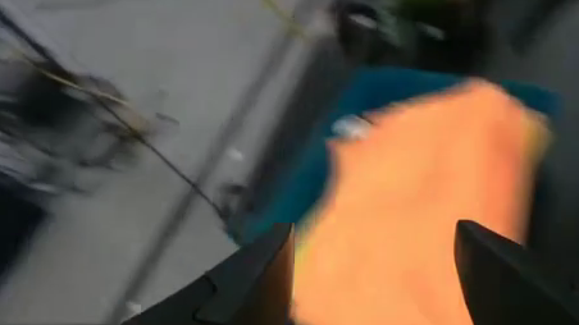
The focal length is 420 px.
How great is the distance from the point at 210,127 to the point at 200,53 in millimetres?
730

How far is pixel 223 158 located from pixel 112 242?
617 mm

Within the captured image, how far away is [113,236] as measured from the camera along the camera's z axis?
6.412 feet

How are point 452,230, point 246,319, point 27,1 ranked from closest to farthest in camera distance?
point 246,319, point 452,230, point 27,1

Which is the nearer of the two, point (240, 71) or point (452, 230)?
point (452, 230)

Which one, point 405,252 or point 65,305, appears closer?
point 405,252

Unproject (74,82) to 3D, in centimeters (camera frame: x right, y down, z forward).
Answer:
(-127.5, -47.9, 264.7)

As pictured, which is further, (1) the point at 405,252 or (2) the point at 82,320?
(2) the point at 82,320

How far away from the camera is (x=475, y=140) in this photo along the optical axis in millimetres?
279

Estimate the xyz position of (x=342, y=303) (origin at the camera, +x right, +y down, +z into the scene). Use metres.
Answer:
(0.036, 0.096, 0.278)

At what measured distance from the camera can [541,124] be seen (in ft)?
0.892

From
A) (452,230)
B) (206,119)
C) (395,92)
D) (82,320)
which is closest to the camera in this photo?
(452,230)

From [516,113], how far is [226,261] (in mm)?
267

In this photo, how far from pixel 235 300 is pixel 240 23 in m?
2.753

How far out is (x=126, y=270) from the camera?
70.42 inches

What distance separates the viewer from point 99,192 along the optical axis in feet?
7.223

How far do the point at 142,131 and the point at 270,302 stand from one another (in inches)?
95.47

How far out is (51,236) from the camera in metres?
2.147

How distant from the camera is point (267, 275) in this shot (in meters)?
0.079

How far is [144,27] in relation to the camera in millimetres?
3226

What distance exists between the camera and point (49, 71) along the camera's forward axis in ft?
8.486

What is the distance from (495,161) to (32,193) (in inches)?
97.07

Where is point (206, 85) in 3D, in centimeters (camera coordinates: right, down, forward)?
(-45.0, -42.8, 237.3)
